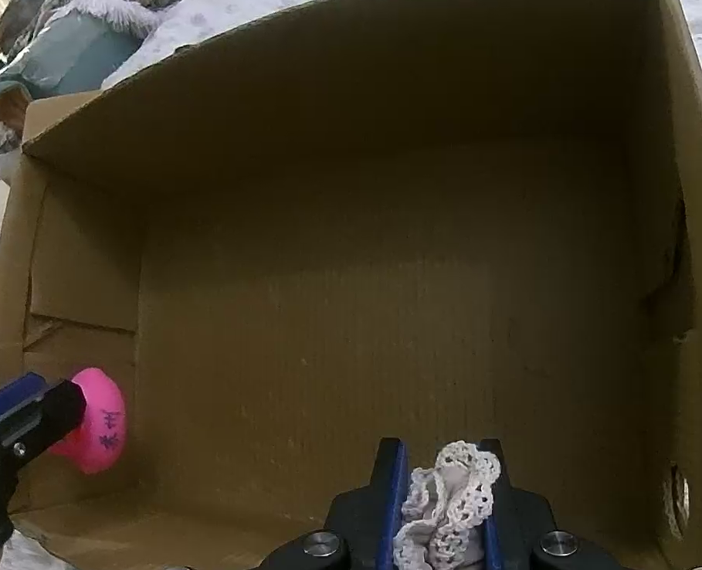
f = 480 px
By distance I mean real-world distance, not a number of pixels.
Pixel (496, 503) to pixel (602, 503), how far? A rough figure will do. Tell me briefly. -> Best guess: 4 in.
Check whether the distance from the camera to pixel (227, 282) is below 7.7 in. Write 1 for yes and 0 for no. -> 0
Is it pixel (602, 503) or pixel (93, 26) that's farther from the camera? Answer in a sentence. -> It's pixel (93, 26).
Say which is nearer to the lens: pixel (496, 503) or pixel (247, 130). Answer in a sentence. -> Pixel (496, 503) is in front.
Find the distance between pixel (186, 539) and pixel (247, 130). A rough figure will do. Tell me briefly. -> Somewhere around 7 in.
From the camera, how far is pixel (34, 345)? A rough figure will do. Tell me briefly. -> 8 in or so.
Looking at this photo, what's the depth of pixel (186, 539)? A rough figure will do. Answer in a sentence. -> Its depth is about 7 in.
